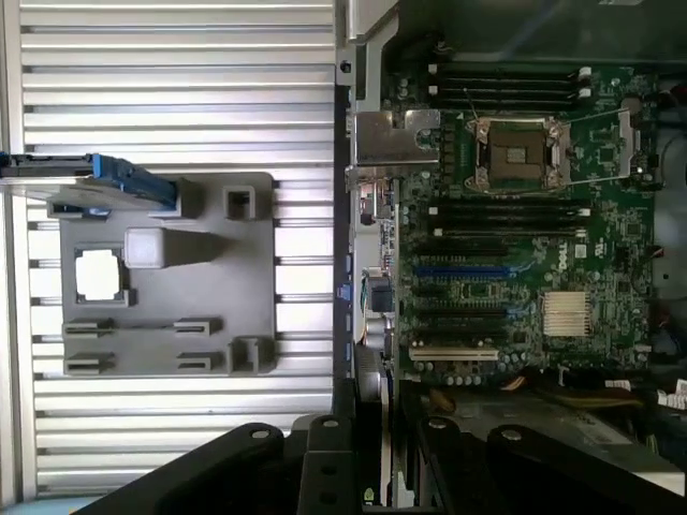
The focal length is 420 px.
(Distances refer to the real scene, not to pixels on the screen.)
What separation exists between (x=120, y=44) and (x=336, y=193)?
272 mm

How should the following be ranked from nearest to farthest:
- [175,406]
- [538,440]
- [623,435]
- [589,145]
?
[538,440]
[623,435]
[589,145]
[175,406]

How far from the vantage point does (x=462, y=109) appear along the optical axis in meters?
0.412

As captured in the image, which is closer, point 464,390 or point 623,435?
point 623,435

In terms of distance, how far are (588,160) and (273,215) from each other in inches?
12.61

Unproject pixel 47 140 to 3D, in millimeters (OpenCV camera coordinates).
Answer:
(-306, -127, 434)

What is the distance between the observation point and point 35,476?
446mm

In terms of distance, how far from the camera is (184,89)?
431mm

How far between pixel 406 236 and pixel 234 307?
0.189m

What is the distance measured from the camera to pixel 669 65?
409 millimetres

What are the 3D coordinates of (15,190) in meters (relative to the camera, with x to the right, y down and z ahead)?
(-0.243, -0.054, 0.310)

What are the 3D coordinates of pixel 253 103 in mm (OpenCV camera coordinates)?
(-91, -163, 431)

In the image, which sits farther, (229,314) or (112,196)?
(229,314)

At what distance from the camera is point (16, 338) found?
44.0 centimetres

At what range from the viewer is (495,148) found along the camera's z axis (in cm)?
41.2

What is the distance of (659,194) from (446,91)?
24.2 cm

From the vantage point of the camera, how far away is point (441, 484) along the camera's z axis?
0.078m

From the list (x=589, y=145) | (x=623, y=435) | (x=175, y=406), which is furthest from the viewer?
(x=175, y=406)

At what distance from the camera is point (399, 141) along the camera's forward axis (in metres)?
0.122

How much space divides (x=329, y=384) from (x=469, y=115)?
0.306m

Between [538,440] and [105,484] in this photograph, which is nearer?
[538,440]

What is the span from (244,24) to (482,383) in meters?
0.436

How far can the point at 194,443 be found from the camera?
443mm
